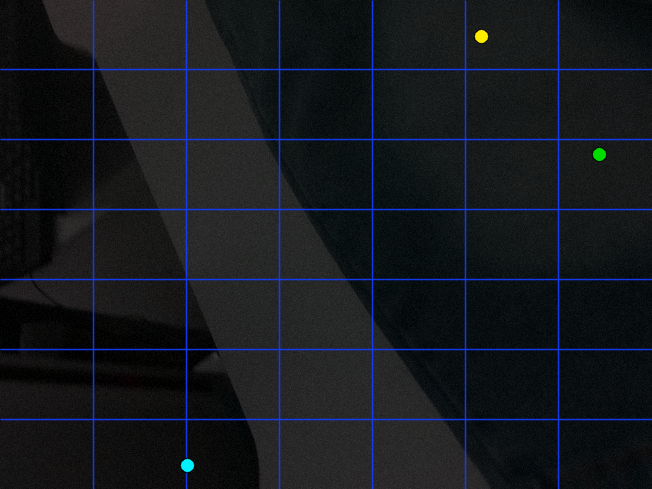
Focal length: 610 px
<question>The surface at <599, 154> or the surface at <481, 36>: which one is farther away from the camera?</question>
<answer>The surface at <481, 36> lies farther out.</answer>
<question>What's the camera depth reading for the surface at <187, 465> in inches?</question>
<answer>Close to 24.0 inches.</answer>
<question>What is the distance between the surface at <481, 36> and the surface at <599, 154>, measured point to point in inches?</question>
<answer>Best guess: 3.1 inches.</answer>
